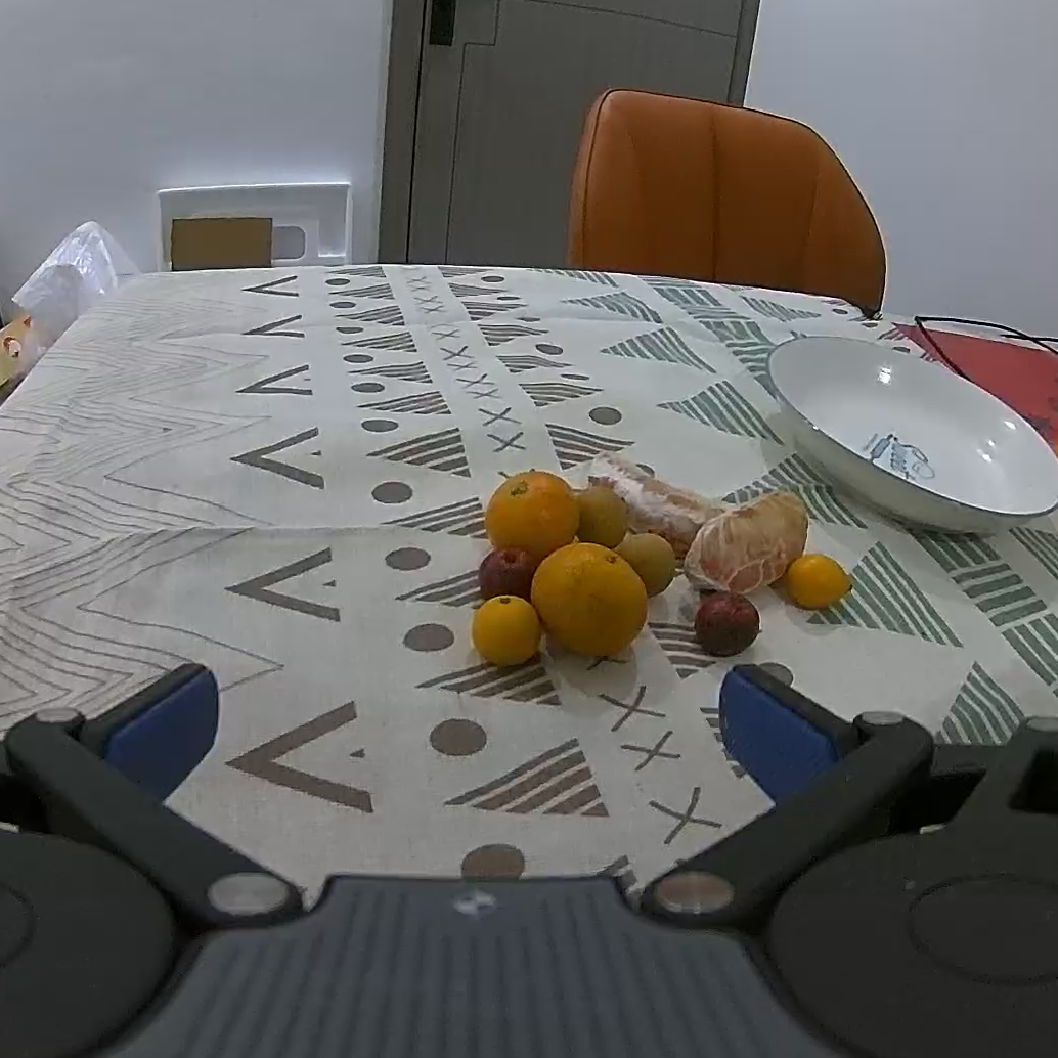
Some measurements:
**Question:** If the camera image is displayed rotated a half-turn, which side, right or left, would the small orange @ (534, 505) be on relative to the pale peeled segment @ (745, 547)?
**Answer:** right

**Question:** If a robot used the small yellow fruit @ (507, 630)'s position as its estimate of where the pale peeled segment is, which way would that estimate be off in the image, right or left?
**Answer:** left

